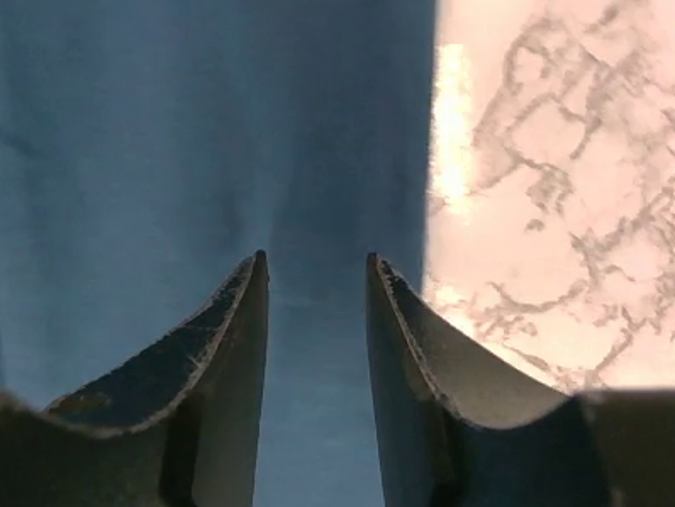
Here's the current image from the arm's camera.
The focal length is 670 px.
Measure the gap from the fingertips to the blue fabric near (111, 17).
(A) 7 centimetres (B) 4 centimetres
A

